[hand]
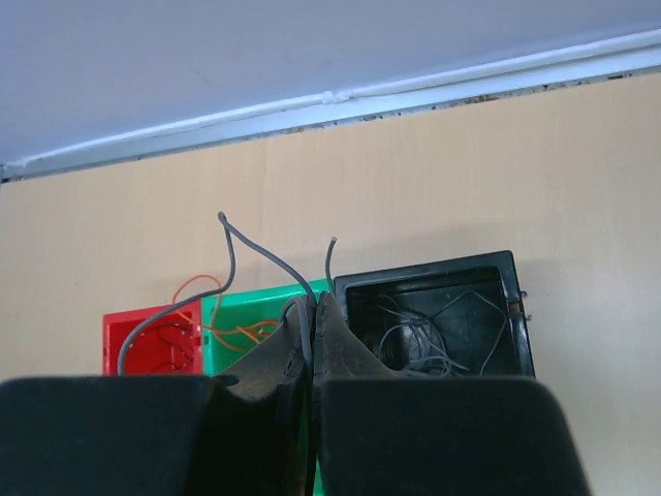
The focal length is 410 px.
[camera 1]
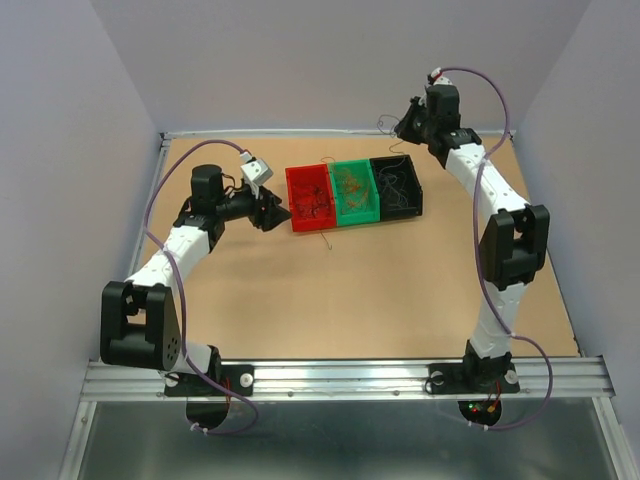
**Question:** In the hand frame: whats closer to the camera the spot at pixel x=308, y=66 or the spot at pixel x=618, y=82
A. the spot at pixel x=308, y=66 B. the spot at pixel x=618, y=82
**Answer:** B

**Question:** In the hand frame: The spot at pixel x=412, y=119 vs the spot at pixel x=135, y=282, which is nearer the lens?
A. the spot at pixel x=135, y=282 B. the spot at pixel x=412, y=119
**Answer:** B

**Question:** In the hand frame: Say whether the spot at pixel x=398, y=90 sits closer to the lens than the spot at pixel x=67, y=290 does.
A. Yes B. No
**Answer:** A

